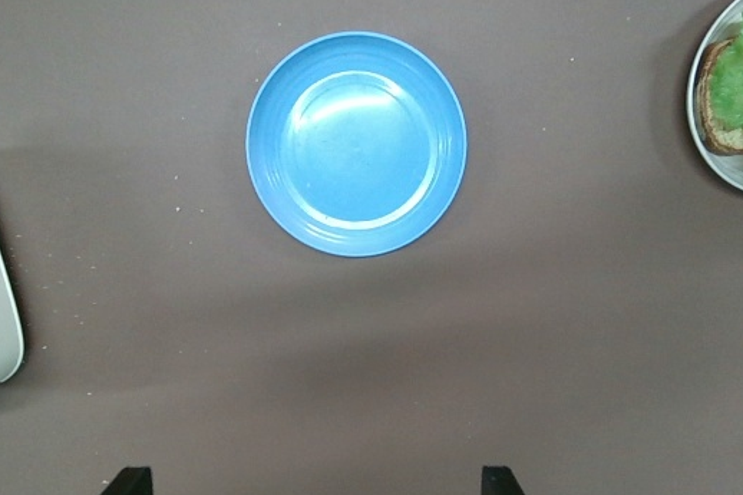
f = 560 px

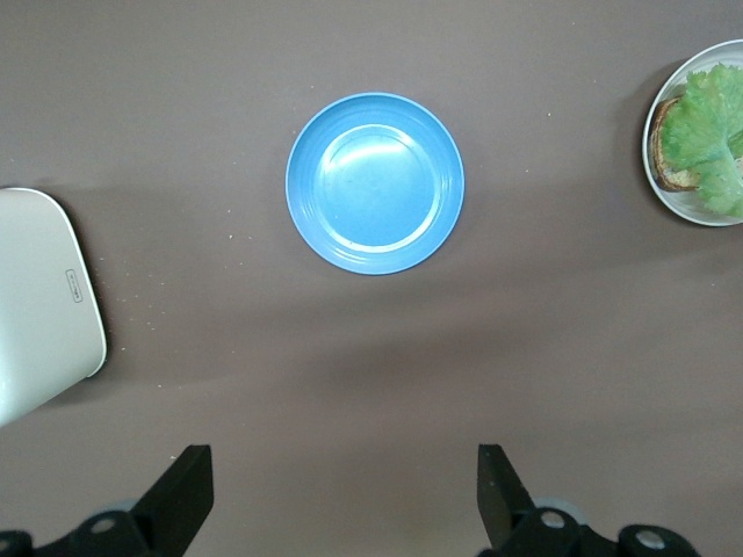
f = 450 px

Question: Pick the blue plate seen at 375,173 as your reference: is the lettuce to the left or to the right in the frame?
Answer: right

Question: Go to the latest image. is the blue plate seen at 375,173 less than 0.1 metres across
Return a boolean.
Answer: false

